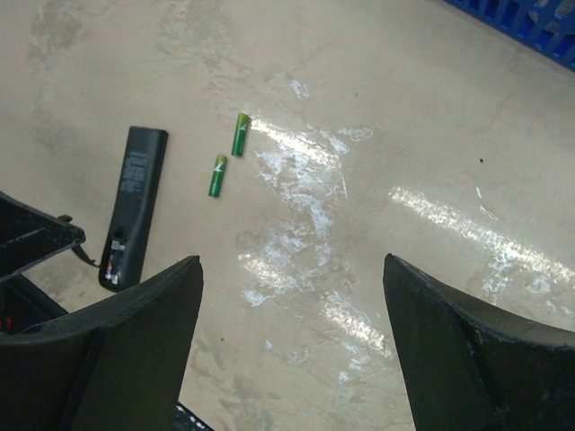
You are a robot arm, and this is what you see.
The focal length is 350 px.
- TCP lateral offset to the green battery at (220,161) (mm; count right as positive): -74
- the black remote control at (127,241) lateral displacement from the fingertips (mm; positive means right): -178
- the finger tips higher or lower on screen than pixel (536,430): higher
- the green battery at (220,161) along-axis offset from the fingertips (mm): 195
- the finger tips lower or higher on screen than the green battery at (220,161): lower
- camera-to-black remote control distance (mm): 377
